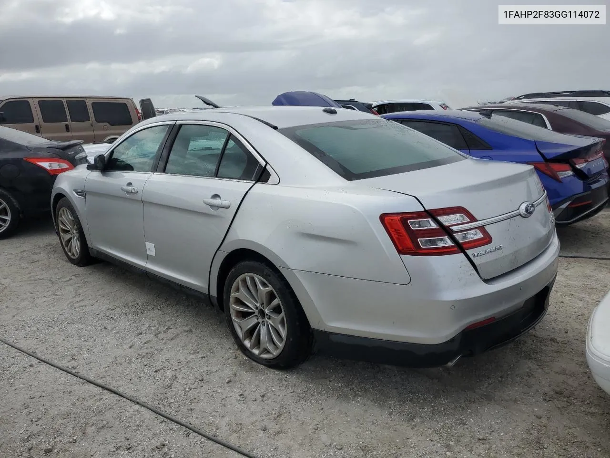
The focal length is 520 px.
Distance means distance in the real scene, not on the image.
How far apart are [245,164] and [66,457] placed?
179cm

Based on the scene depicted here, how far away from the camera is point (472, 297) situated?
236cm

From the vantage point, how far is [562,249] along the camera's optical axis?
5.32 metres

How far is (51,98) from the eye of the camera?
1128 centimetres

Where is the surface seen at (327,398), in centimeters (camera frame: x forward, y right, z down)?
(284, 12, 92)

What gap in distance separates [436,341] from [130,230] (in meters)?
2.58

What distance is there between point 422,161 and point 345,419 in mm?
1524

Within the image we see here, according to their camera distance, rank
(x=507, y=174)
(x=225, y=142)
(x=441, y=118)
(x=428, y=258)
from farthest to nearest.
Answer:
(x=441, y=118), (x=225, y=142), (x=507, y=174), (x=428, y=258)

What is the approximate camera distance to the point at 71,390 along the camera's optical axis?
3.00m

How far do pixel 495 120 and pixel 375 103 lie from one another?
9.19m

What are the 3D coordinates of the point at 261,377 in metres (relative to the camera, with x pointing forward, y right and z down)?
(3.06, -0.25, 0.87)

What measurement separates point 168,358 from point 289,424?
1.09 meters

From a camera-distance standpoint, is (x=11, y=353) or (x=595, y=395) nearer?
(x=595, y=395)

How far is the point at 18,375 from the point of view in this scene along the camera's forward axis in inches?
126

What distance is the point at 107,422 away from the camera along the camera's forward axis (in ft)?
8.83

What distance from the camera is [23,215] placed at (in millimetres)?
6590

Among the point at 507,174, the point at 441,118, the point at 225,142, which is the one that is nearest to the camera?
the point at 507,174

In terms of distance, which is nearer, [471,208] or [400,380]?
[471,208]

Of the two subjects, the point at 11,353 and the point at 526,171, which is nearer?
the point at 526,171

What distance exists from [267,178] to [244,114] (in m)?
0.68

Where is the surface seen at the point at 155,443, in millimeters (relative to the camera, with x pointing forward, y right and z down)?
(2518, -723, 1034)

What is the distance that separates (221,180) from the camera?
3268 mm

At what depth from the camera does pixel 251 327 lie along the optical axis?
3.14 m
